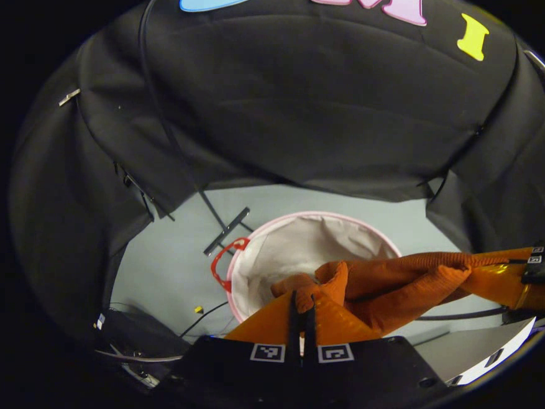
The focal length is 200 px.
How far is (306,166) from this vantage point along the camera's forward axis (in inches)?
33.06

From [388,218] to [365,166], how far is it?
1.572ft

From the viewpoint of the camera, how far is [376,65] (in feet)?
1.190

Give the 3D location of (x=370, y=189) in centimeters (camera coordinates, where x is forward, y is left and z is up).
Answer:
(85.6, -46.3, 8.3)

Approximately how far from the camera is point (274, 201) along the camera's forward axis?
1075 millimetres

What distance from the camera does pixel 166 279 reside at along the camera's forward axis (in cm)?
90.3

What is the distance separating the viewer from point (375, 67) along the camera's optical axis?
37.1 cm

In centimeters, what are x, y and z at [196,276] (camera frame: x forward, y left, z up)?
(89.8, 39.6, -41.0)

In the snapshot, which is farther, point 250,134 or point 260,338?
point 250,134

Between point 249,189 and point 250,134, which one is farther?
point 249,189

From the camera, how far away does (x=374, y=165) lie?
2.403 ft

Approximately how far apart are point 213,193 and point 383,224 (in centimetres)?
100.9

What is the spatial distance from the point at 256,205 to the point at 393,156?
72.8cm

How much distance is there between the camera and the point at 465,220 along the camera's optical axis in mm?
702

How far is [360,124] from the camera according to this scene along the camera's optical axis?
1.898ft

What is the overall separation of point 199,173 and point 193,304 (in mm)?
746

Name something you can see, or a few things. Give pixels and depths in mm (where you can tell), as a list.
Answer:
- red handle (215, 266)
- laundry hamper (303, 248)
- pale grey floor (167, 267): 939 mm
- orange knitted garment (397, 283)
